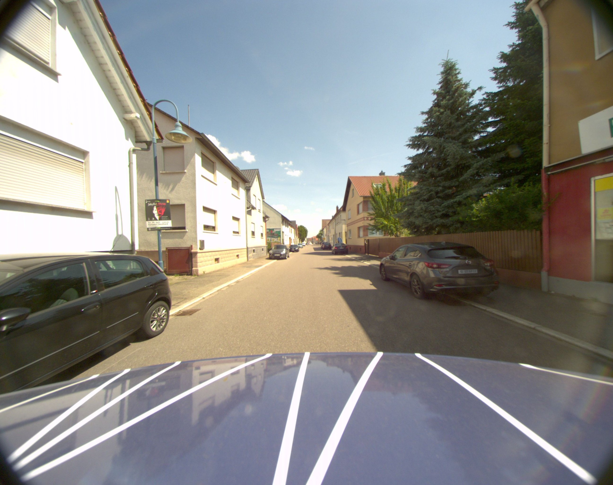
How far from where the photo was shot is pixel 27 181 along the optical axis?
4295mm

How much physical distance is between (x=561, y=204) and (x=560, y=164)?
0.96 metres

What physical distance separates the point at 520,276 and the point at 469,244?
217 centimetres

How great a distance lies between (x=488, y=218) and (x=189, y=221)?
39.1 feet

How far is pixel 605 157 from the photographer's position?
4.36 m

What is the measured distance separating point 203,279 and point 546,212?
12.0m

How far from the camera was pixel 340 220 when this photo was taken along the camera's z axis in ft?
134

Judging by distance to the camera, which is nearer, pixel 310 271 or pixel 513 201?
pixel 513 201

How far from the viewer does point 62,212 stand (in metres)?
4.89

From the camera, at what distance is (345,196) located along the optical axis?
31.7m

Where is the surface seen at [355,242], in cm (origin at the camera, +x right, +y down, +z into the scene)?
(629, -31, 2855)

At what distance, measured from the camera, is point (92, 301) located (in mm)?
2836

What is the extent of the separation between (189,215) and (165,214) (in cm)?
512

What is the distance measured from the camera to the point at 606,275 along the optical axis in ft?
15.4

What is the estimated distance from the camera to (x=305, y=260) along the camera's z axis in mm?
19082

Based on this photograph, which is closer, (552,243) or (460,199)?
(552,243)

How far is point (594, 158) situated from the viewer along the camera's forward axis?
445 cm

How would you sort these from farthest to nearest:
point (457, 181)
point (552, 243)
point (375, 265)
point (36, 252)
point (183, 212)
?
point (375, 265), point (183, 212), point (457, 181), point (552, 243), point (36, 252)

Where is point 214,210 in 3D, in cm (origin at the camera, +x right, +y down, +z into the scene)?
(-540, -199, 1252)

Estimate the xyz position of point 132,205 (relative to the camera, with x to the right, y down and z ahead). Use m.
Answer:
(-5.38, -1.21, 6.60)

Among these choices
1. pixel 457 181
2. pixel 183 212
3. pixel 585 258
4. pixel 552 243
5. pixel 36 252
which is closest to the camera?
pixel 36 252

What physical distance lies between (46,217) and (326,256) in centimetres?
2073

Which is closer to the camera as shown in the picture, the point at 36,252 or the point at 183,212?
the point at 36,252
